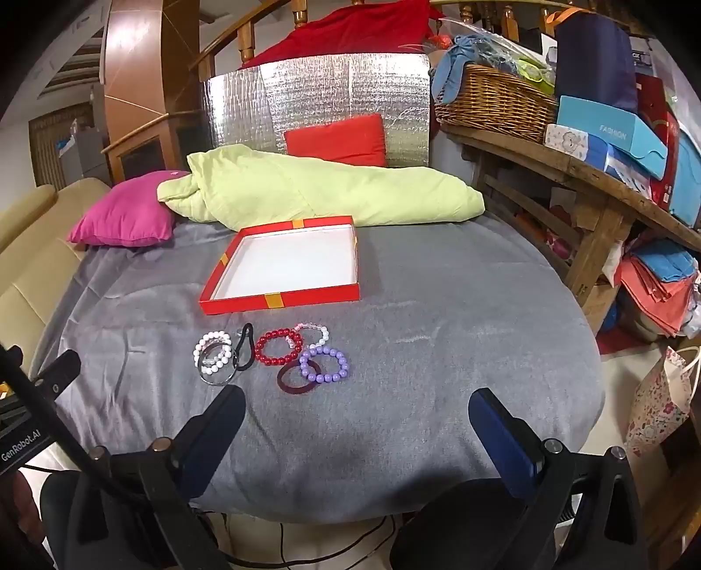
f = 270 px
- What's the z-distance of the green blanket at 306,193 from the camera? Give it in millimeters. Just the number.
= 582
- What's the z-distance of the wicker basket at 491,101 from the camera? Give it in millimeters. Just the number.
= 531
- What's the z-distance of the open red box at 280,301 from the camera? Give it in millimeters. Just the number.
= 393
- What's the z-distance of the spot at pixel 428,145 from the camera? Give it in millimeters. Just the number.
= 970
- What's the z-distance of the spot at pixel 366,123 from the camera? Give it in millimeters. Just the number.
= 910
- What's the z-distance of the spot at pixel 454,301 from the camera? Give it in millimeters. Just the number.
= 395
